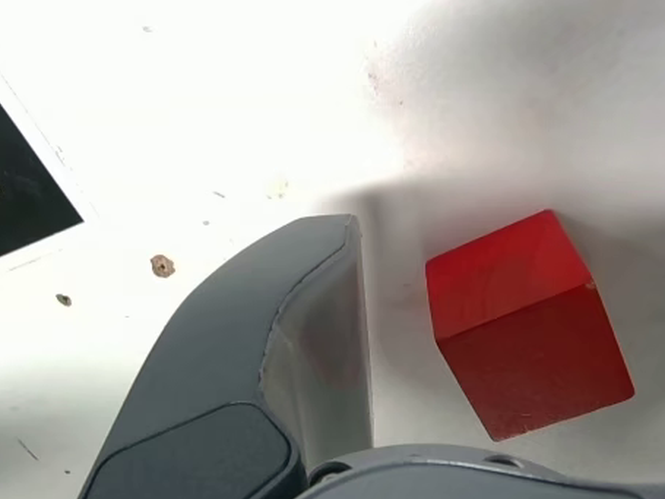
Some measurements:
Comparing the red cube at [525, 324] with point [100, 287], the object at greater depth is point [100, 287].
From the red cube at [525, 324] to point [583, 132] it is 55 millimeters.
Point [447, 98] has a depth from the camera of 149 millimeters.
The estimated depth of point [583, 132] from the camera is 150 millimeters.
